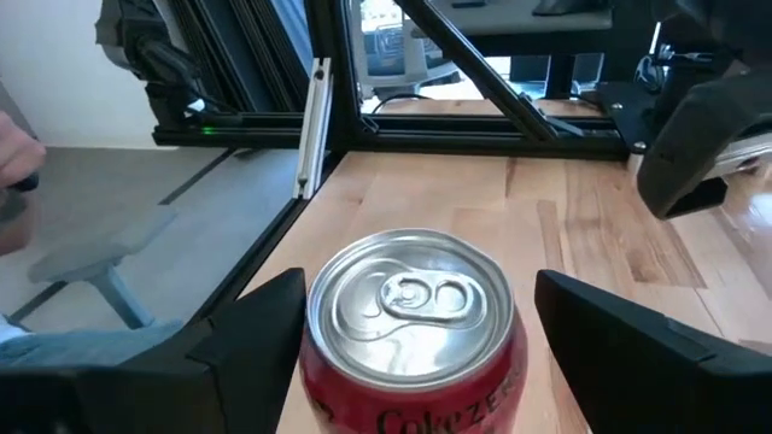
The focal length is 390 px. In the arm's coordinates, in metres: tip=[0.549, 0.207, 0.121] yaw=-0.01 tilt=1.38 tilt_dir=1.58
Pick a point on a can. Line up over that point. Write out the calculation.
Can: at (414, 357)
Going straight down, the gripper lands at: (431, 284)
Offset right in the image ≈ -0.006 m
Offset up in the image ≈ -0.024 m
Image right, in the arm's axes = (cos(yaw), sin(yaw)) = (cos(-0.01), sin(-0.01)) = (1.000, -0.010)
Image up, in the arm's axes = (-sin(yaw), cos(yaw)) = (0.010, 1.000)
Move = offset right × image right + offset up × image up = -0.006 × (1.000, -0.010) + (-0.024) × (0.010, 1.000) = (-0.006, -0.024) m
Target = tip + move = (0.549, 0.207) + (-0.006, -0.024) = (0.543, 0.183) m
Length of the move = √((-0.006)² + (-0.024)²) = 0.025 m
Lined up before moving (within 0.02 m)? 0.025 ≥ 0.02, so no
